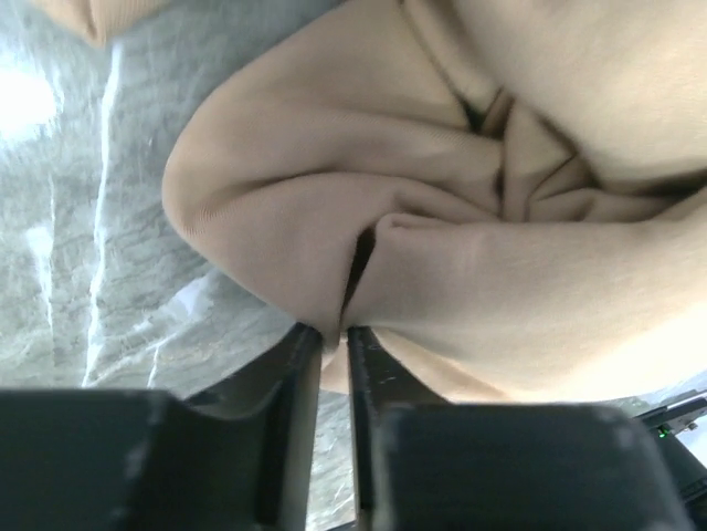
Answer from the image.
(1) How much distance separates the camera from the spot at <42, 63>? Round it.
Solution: 9 centimetres
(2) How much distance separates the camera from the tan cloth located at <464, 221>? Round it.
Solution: 13 centimetres
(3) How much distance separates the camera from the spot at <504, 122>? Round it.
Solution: 12 centimetres
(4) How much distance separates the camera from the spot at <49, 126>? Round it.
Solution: 9 centimetres
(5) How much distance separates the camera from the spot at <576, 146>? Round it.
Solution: 11 centimetres
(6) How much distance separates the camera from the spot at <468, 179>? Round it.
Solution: 12 centimetres
